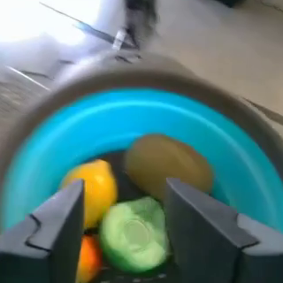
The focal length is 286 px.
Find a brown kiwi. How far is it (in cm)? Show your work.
Location: (167, 160)
Endpoints: (126, 172), (206, 159)
Size in the image = √((206 - 126)² + (172 - 159)²) = 81 px
Real size ≈ 6.3 cm
Depth = focal length × real size / size in the image = 286 × 6.3 / 81 = 22.2 cm
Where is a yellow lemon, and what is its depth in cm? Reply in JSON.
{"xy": [95, 187], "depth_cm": 21.0}
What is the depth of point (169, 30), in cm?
210.1
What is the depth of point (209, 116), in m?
0.225
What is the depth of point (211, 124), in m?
0.225
